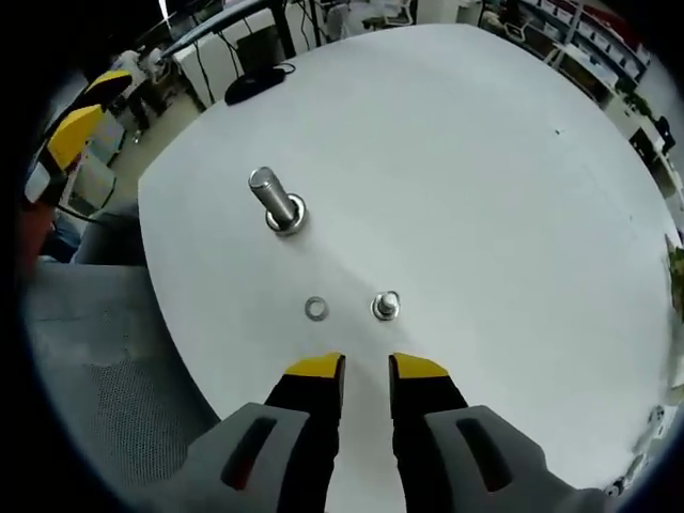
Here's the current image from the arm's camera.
1. distance from camera to the small flat silver metal washer at <315, 310>? Use cm.
Roughly 17.0 centimeters from the viewpoint.
2. How far does pixel <341, 312> lie from the point of view of this shot? Use cm.
Somewhere near 16.9 centimeters.
3. How much distance separates the camera from pixel <449, 175>? Use cm.
20.2 centimeters or so.
4. Compute the depth of pixel <420, 325> in camera coordinates. Use cm.
Close to 16.3 centimeters.
5. For this image, determine the depth of pixel <338, 118>. Use cm.
23.7 centimeters, roughly.
6. Let me know the depth of pixel <485, 337>. Use cm.
15.5 centimeters, roughly.
7. What is the Euclidean distance between pixel <338, 118> and the small flat silver metal washer at <315, 310>? Use cm.
~22.0 centimeters
